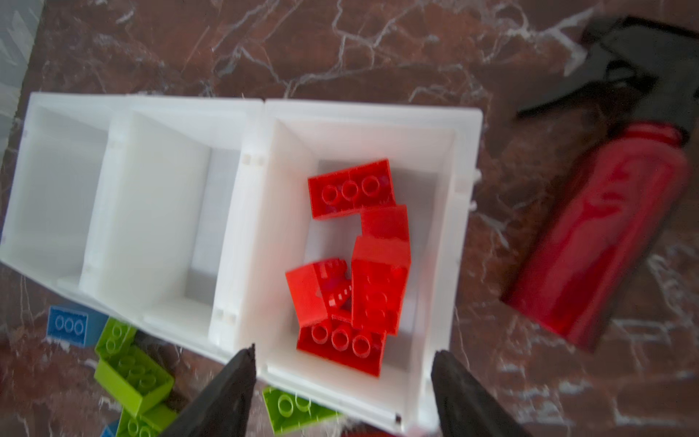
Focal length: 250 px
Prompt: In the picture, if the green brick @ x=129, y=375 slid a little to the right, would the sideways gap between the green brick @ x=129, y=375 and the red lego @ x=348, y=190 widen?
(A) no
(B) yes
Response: A

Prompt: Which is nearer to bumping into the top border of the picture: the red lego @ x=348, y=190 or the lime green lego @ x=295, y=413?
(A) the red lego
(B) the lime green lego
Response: A

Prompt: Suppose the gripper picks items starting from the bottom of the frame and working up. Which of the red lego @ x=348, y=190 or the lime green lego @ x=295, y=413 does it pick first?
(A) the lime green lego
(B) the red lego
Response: A

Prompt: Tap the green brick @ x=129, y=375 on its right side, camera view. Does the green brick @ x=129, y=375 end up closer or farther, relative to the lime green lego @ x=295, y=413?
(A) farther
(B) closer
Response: A

